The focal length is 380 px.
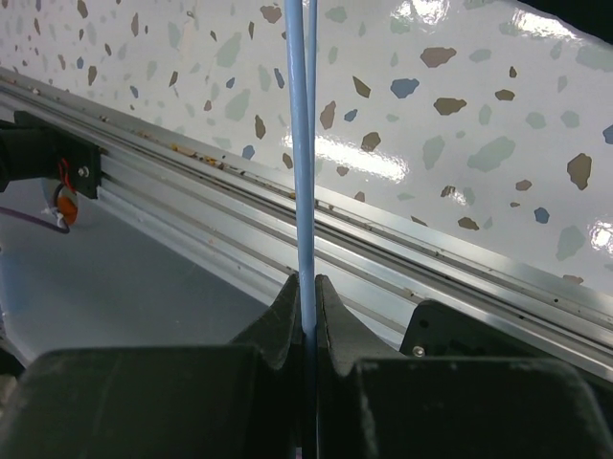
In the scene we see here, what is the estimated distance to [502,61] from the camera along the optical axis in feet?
0.699

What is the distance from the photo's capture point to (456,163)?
24.0cm

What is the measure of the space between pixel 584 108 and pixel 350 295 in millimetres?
197

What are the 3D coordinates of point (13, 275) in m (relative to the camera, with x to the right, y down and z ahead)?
(-0.581, 0.079, 0.720)

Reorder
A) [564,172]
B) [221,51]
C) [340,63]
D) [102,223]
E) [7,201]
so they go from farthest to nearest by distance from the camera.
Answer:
[7,201]
[102,223]
[221,51]
[340,63]
[564,172]

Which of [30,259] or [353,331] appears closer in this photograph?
[353,331]

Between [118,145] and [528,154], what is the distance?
0.419m

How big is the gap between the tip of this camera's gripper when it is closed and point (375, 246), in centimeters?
14.8

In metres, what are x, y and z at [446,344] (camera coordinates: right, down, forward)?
(0.094, 0.078, 0.266)

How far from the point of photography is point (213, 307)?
0.408m

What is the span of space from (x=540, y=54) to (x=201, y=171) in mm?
291

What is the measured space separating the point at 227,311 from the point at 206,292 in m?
0.033

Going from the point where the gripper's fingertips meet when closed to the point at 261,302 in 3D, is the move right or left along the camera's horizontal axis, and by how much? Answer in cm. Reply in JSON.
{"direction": "left", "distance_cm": 4.9}

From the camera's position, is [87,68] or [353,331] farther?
[87,68]

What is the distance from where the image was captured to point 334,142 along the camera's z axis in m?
0.283

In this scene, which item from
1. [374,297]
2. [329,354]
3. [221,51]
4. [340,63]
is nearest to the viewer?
[329,354]

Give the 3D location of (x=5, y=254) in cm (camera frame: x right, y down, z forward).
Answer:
(-59.6, 3.8, 71.9)

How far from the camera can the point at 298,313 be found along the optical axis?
10.2 cm

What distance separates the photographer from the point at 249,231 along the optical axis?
1.155ft

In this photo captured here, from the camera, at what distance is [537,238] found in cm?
22.6

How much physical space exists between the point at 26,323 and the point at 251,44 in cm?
76.8

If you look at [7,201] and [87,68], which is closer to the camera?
[87,68]

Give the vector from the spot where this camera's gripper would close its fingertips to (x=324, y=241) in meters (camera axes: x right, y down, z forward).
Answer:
(0.010, -0.013, 0.159)

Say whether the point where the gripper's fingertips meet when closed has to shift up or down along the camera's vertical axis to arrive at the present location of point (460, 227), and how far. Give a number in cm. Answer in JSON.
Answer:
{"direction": "up", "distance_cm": 2.3}

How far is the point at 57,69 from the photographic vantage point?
1.522 ft

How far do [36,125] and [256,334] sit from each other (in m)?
0.572

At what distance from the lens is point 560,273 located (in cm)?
22.4
